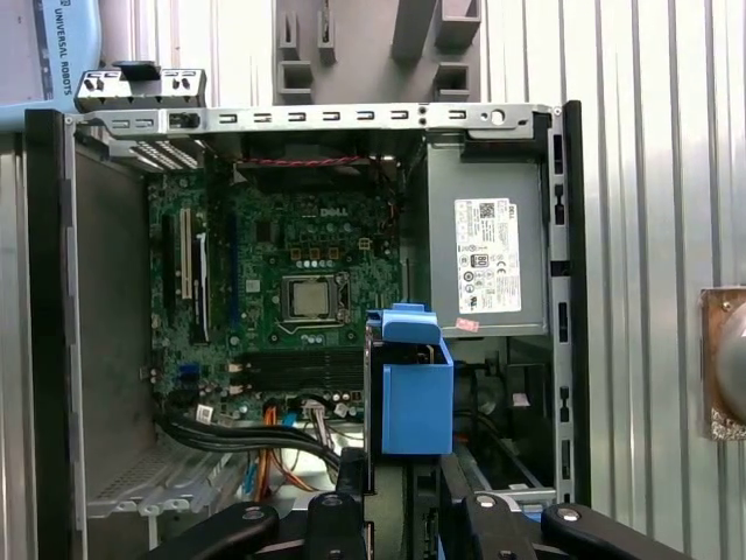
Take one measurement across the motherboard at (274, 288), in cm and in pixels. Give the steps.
True span ≈ 24.2 cm
Opposite edges: (151, 291), (401, 286)
Span in the image = √((401 - 151)² + (291 - 286)²) = 250 px
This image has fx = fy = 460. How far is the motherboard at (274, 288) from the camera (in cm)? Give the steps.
Distance = focal length × true span / span in the image = 460 × 24.2 / 250 = 44.5 cm
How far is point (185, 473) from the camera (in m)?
0.37
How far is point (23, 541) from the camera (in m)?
0.46
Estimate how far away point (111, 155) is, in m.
0.34
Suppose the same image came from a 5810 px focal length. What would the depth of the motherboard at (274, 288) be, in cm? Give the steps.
Distance = focal length × true span / span in the image = 5810 × 24.2 / 250 = 562.4 cm
